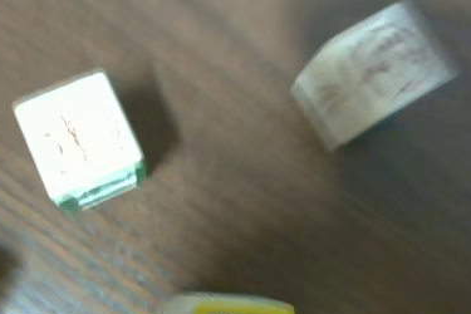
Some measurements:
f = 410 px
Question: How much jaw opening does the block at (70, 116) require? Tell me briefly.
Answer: From the image, the width of the block at (70, 116) is estimated at 0.029 m.

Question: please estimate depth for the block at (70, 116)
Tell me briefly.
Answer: The depth of the block at (70, 116) is 0.121 m.

